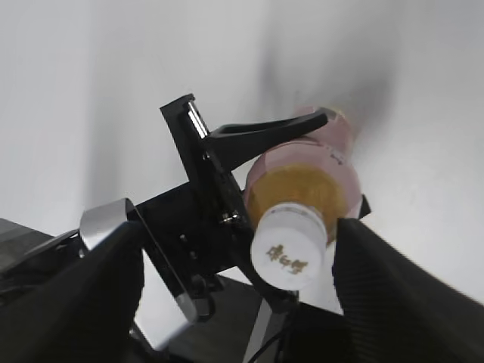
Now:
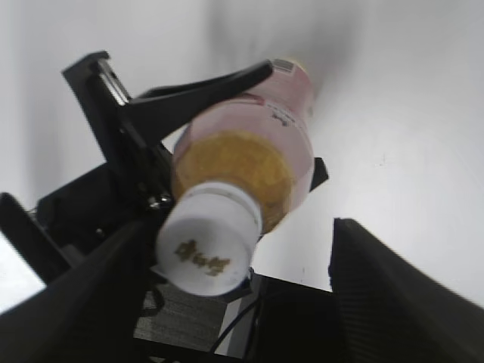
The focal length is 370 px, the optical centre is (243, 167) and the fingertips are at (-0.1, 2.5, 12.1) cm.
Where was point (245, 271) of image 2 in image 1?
[318, 272]
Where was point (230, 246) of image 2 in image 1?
[308, 251]
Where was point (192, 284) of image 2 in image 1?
[278, 280]
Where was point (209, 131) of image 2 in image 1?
[280, 164]
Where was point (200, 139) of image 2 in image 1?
[274, 170]
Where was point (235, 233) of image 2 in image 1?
[311, 242]
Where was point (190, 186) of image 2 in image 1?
[271, 205]
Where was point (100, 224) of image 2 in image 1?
[183, 231]
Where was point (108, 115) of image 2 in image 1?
[192, 145]
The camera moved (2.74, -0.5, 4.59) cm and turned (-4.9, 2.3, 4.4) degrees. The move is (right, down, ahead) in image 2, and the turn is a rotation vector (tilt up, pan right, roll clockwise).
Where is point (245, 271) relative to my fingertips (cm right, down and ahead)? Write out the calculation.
In image 1: (318, 272)
Lens distortion: small
Corrected for the turn = (318, 272) rotated by (4.9, -2.3, -4.4) degrees = (308, 233)
Shift in x = 308 − 245 = 63 px
Pixels from centre = 308 − 243 = 65 px
Depth = (focal length × move right − pixels from centre × move ahead) / shift = (370 × 2.74 − 65 × 4.59) / 63 = (1013.8 − 298.35) / 63 = 715.45 / 63 = 11.4 cm
Right of the camera = (x − centre x) × depth / focal length = (245 − 243) × 11.4 / 370 = 0.1 cm
Down from the camera = (y − centre y) × depth / focal length = (271 − 167) × 11.4 / 370 = 3.2 cm
From the fingertips = (right, down, depth) − fingertips = (0.1, 3.2, 11.4) − (-0.1, 2.5, 12.1) = (0.2, 0.7, -0.7) cm
Would the fingertips close on that exact spot? yes
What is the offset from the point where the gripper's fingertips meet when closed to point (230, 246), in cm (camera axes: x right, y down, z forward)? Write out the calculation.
In image 1: (308, 251)
Lens distortion: small
Corrected for the turn = (308, 251) rotated by (4.9, -2.3, -4.4) degrees = (297, 213)
Shift in x = 297 − 230 = 67 px
Pixels from centre = 297 − 243 = 54 px
Depth = (focal length × move right − pixels from centre × move ahead) / shift = (370 × 2.74 − 54 × 4.59) / 67 = (1013.8 − 247.86) / 67 = 765.94 / 67 = 11.4 cm
Right of the camera = (x − centre x) × depth / focal length = (230 − 243) × 11.4 / 370 = -0.4 cm
Down from the camera = (y − centre y) × depth / focal length = (246 − 167) × 11.4 / 370 = 2.4 cm
From the fingertips = (right, down, depth) − fingertips = (-0.4, 2.4, 11.4) − (-0.1, 2.5, 12.1) = (-0.3, -0.1, -0.7) cm
Would the fingertips close on that exact spot? yes
